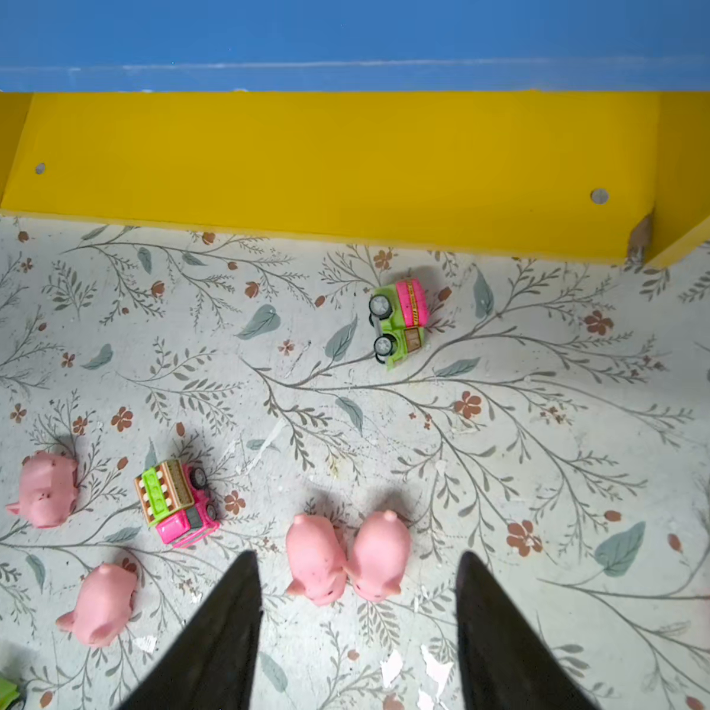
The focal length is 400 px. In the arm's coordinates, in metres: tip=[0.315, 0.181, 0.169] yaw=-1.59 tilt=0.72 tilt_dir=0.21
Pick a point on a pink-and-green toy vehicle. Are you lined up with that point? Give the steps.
Pink-and-green toy vehicle: at (400, 312)
Going straight down, the gripper lands at: (404, 495)
Offset right in the image ≈ 0.003 m
Offset up in the image ≈ 0.100 m
Image right, in the arm's axes = (cos(yaw), sin(yaw)) = (cos(-1.59), sin(-1.59)) = (-0.019, -1.000)
Image up, in the arm's axes = (-sin(yaw), cos(yaw)) = (1.000, -0.019)
Move = offset right · image right + offset up · image up = 0.003 · (-0.019, -1.000) + 0.100 · (1.000, -0.019) = (0.100, -0.005) m
Target = tip + move = (0.315, 0.181) + (0.100, -0.005) = (0.415, 0.176) m
Distance to move = √(0.100² + (-0.005)²) = 0.100 m
Lined up (within 0.02 m)? 0.100 ≥ 0.02, so no
